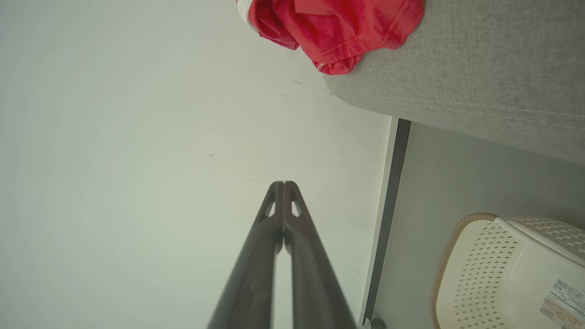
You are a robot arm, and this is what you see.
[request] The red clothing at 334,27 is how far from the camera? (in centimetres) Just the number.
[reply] 22.2
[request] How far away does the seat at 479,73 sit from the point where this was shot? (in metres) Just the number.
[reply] 0.129
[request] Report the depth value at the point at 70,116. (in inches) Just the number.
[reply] 20.6
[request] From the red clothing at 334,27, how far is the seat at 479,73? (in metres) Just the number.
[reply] 0.151
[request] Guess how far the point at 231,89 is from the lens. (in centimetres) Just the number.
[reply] 55.7
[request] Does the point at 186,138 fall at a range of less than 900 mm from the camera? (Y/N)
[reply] Y
